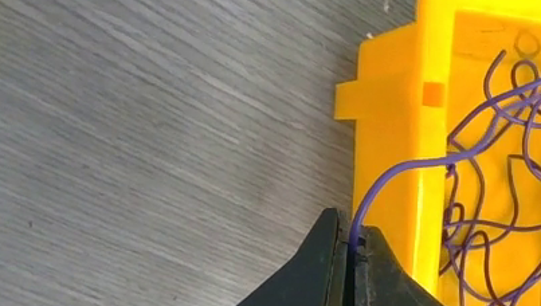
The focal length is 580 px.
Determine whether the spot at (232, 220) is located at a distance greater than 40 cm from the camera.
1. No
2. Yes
1.

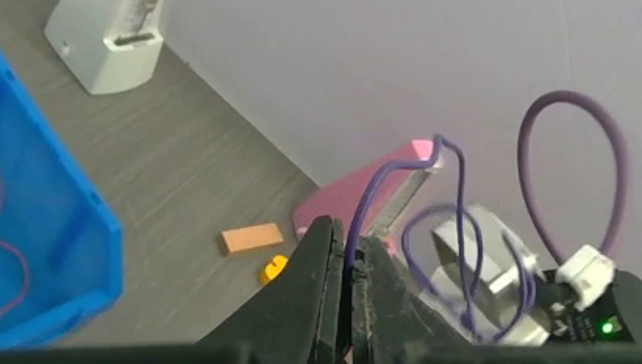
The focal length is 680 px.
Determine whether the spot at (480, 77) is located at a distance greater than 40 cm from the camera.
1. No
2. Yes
2.

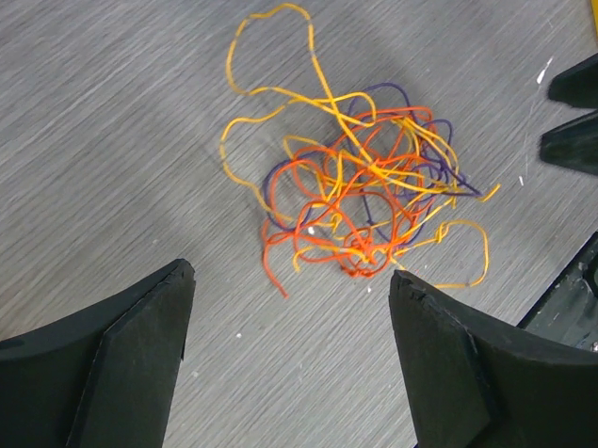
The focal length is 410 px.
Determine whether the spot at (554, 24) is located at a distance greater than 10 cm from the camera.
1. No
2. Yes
2.

